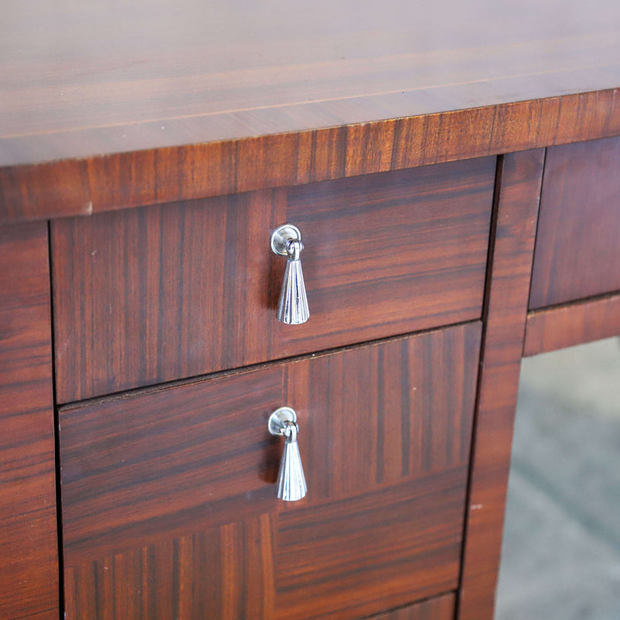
> Tell me how far into the scene the drawer at pixel (237, 275) sits, measured from the camera. No need to be exact.
94cm
> I'd like the distance from the camera to the metal hardware at pixel (291, 276). No need to be exact.
93cm
> How much length does the metal hardware at pixel (291, 276) have? No need to be exact.
6cm
> Kindly provide the distance between the metal hardware at pixel (291, 276) and the drawer at pixel (237, 275). No need to be exact.
4cm
